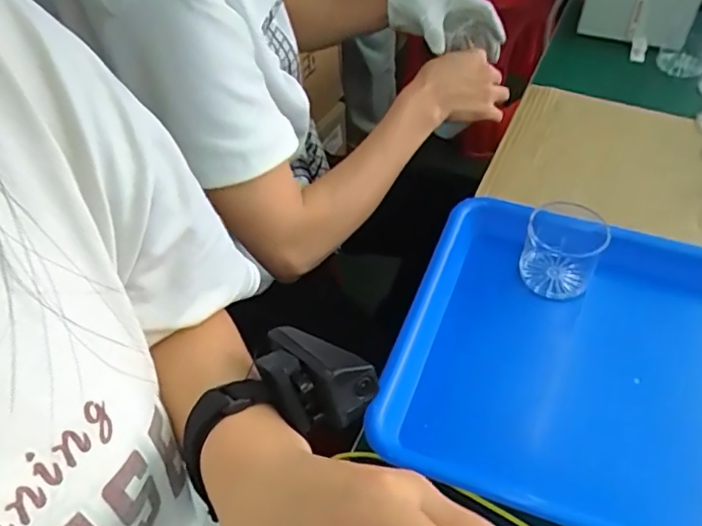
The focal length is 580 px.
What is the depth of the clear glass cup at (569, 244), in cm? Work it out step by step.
Edges: (564, 201), (564, 300)
Real size ≈ 8.0 cm
Apparent size = 300 - 201 = 99 px
Distance = focal length · real size / apparent size = 580 · 8.0 / 99 = 46.9 cm
